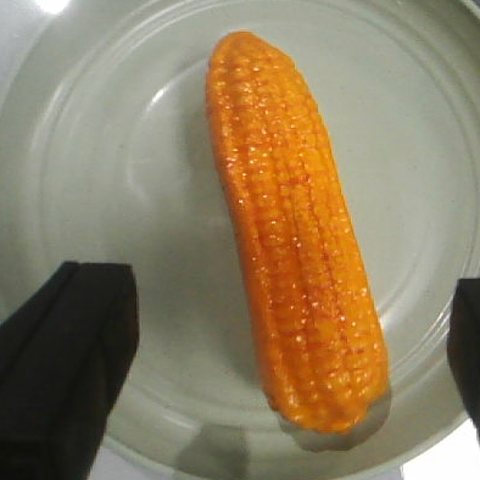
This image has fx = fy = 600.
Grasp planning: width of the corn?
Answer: 4 cm
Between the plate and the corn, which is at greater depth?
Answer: the plate
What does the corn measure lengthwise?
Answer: 13 cm
